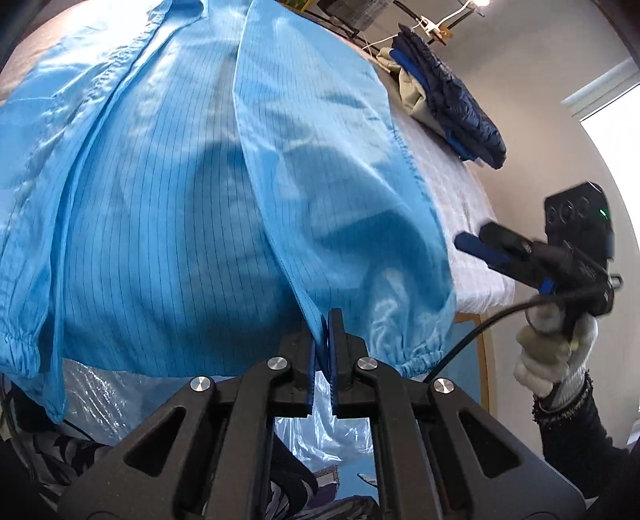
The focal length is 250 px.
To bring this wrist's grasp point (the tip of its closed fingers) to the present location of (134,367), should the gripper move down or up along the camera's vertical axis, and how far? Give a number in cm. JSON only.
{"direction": "down", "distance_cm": 2.2}

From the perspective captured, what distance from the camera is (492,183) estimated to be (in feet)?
3.384

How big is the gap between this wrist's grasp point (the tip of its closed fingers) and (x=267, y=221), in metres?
0.062

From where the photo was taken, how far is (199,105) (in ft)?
0.459

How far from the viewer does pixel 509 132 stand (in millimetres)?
902

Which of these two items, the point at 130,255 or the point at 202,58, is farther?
the point at 202,58

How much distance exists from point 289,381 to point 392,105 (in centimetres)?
46.5

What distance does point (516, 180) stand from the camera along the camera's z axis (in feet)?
2.984

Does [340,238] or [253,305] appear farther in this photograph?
[340,238]

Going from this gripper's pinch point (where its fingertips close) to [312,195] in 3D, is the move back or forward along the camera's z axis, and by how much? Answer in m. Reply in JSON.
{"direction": "forward", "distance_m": 0.027}

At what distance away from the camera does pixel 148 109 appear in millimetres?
116

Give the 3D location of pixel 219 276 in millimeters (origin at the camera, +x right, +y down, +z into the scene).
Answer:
(-50, 10, 115)

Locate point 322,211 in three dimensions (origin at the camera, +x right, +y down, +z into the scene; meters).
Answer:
(0.001, -0.028, 0.157)

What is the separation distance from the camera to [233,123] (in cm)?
14.6

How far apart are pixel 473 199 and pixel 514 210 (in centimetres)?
80.3

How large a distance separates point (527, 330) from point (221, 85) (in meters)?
0.357

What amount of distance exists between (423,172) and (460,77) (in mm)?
1487

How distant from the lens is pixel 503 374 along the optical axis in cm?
85.9

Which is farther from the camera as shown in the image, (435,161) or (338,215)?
(435,161)

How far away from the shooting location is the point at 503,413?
2.603 feet

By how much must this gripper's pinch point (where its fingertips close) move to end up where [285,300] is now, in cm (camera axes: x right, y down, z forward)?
(-1.8, -1.1, -0.3)

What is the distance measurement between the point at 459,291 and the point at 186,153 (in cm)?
30.2

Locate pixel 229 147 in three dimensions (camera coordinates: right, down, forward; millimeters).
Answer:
(-59, -68, 139)

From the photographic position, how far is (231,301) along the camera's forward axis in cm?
11.5

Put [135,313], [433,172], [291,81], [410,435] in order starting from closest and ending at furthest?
[410,435] → [135,313] → [291,81] → [433,172]

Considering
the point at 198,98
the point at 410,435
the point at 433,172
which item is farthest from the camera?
the point at 433,172

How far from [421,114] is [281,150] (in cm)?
38.1
